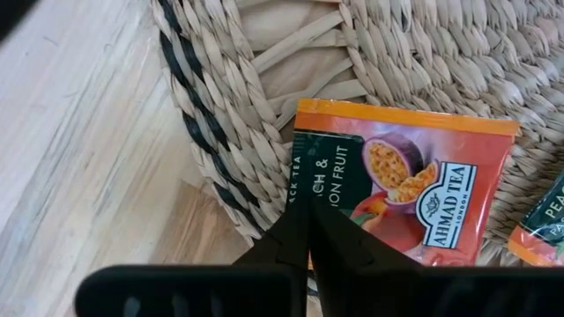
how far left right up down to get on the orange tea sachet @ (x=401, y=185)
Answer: 3.2 centimetres right and 1.3 centimetres up
